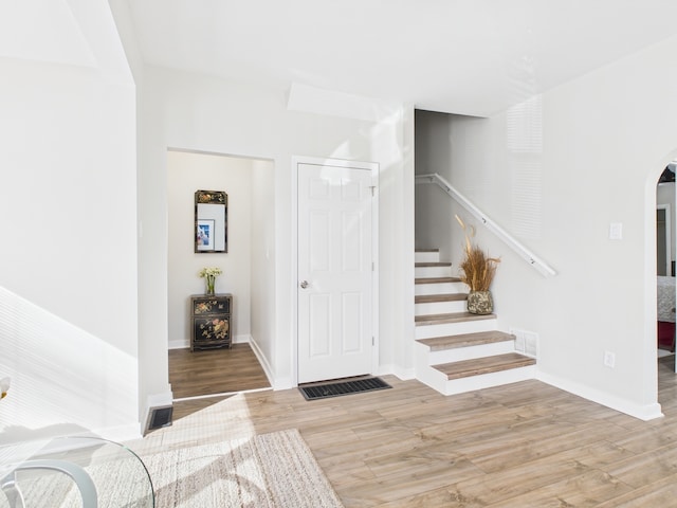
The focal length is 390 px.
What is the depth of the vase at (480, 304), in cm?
406.2
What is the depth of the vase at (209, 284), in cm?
497.3
